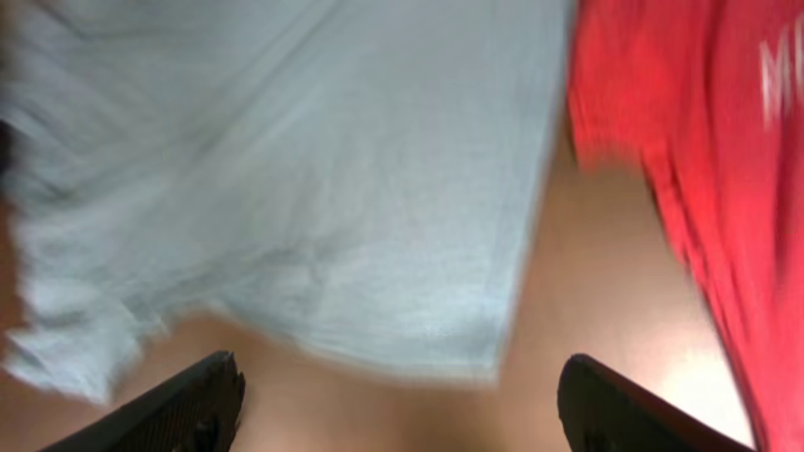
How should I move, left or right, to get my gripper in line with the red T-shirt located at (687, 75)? Right, no doubt.
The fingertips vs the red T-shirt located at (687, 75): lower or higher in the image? The fingertips are lower in the image.
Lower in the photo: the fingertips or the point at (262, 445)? In the photo, the point at (262, 445) appears lower than the fingertips.
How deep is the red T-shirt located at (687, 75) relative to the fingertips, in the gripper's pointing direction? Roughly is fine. Looks like 0.32 metres.
